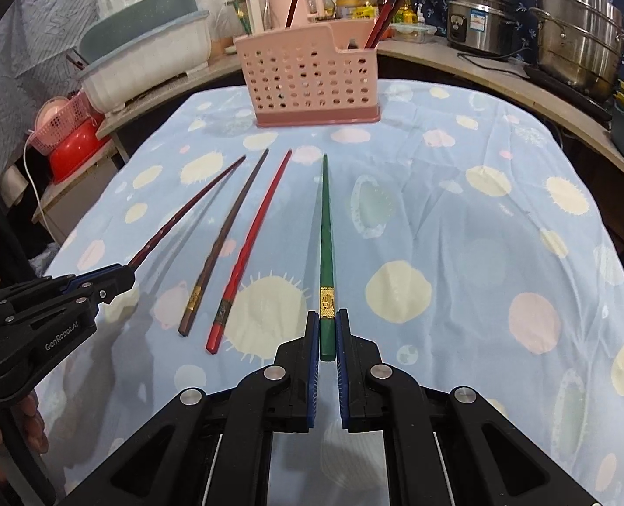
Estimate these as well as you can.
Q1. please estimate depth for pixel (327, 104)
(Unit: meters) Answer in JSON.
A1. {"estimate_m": 0.325}

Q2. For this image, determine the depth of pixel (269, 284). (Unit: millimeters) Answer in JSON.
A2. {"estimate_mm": 196}

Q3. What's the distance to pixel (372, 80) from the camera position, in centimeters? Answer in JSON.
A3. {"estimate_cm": 28.9}

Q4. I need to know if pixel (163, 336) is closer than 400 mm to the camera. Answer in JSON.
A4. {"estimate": true}

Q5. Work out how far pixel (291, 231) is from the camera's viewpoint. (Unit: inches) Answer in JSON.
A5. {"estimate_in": 8.9}

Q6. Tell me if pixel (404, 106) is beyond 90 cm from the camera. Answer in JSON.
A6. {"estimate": false}

